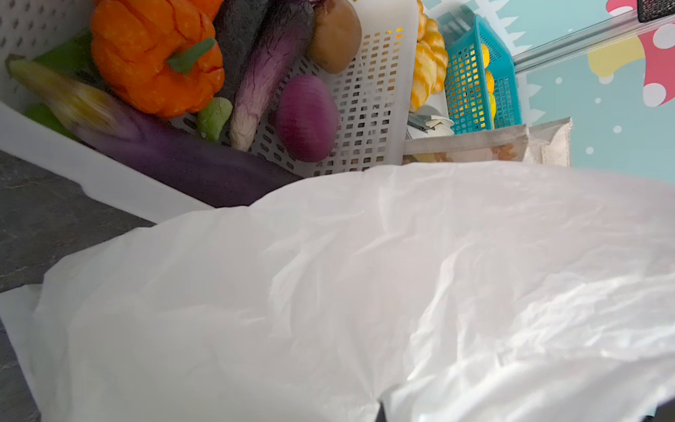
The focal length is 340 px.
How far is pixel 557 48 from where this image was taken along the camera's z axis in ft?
2.345

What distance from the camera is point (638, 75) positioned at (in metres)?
0.620

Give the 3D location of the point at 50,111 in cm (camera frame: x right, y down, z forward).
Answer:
(-14.7, -4.9, 21.6)

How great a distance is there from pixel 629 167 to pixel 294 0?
711mm

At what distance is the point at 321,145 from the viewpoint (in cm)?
33.3

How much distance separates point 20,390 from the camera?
22.3 centimetres

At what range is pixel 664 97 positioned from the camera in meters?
0.586

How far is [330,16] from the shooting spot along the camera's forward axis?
1.223ft

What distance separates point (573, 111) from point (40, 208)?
87.6 cm

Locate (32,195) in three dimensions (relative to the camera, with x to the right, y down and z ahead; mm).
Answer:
(-173, -8, 240)

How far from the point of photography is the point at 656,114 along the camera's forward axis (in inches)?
23.39

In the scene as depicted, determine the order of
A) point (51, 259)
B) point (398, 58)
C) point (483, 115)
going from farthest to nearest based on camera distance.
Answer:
point (483, 115) → point (398, 58) → point (51, 259)

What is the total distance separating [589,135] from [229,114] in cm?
75.0

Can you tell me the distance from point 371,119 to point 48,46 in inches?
9.39

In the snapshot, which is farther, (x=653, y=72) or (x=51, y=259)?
(x=653, y=72)

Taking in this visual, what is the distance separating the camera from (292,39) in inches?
13.20

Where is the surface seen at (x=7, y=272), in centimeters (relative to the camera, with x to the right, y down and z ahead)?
(-17.6, 3.2, 22.8)

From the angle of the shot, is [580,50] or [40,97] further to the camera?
[580,50]

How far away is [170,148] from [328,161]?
0.528 feet

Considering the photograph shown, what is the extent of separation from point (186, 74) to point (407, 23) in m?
0.272

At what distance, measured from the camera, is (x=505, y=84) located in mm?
774

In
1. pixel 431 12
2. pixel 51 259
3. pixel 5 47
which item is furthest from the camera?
pixel 431 12

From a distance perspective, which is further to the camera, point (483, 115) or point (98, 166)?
point (483, 115)
